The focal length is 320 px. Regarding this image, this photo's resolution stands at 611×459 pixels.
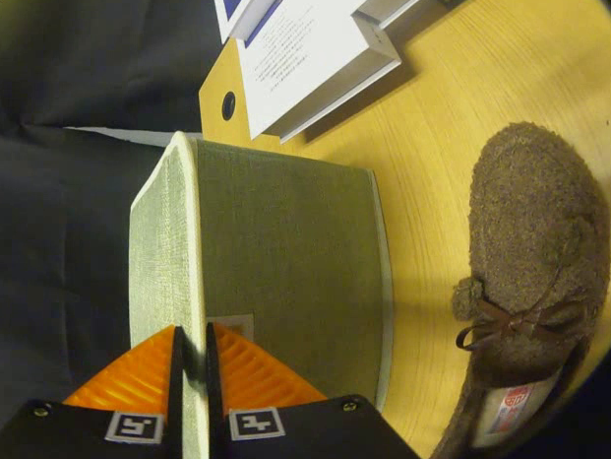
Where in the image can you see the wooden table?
[519, 65]

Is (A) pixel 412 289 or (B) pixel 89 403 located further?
(A) pixel 412 289

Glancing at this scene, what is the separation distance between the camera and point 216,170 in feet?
0.538

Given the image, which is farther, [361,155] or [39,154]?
[39,154]

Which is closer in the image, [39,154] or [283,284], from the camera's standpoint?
[283,284]

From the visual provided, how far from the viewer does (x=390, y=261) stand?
10.41 inches

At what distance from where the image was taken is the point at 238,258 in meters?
0.163

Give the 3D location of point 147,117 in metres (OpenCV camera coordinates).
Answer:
(-0.391, -0.328, 0.686)

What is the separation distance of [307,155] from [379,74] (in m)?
0.159

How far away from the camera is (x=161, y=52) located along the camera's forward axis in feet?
1.606

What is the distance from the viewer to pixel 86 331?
0.617 metres

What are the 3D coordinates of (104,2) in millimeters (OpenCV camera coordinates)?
(-299, -443, 318)

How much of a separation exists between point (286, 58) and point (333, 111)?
8.8 cm

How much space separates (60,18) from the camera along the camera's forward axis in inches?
12.03

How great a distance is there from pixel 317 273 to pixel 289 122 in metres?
0.164

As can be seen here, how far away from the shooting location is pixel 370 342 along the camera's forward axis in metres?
0.231

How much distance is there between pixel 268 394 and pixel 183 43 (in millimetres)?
647

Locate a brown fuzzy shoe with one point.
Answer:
[535, 253]

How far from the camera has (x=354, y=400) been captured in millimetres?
84
